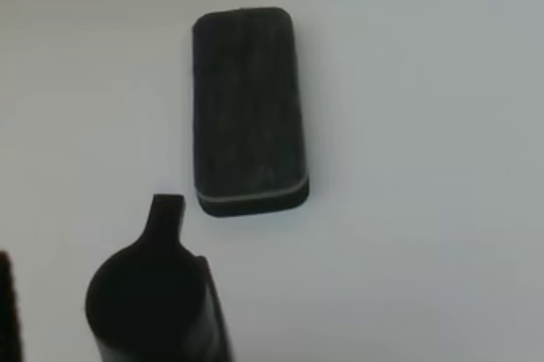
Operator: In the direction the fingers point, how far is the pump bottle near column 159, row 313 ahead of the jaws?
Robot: ~0.108 m
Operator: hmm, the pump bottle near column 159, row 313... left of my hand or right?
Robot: Left
